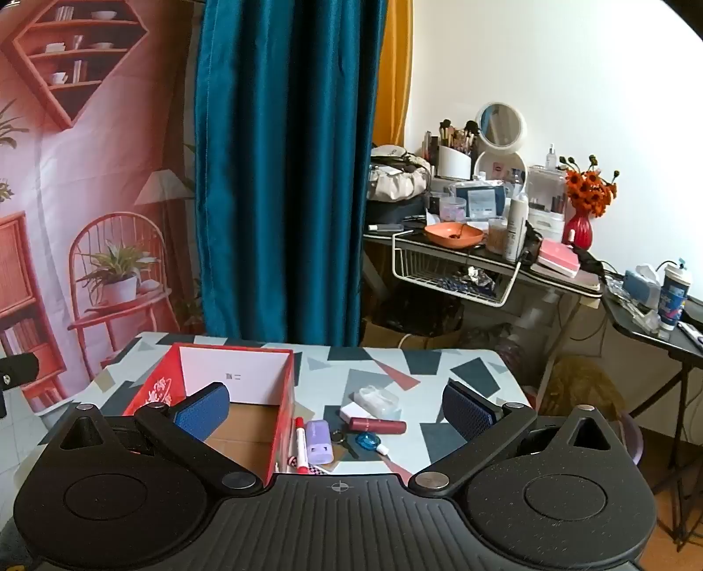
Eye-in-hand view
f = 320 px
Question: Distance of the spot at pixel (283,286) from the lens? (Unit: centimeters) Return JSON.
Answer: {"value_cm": 82.1}

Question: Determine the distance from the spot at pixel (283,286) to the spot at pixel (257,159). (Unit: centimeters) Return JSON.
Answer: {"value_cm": 32.4}

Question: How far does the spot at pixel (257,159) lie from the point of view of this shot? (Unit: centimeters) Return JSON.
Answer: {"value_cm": 62.5}

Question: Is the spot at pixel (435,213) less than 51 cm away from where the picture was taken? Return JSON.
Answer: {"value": false}

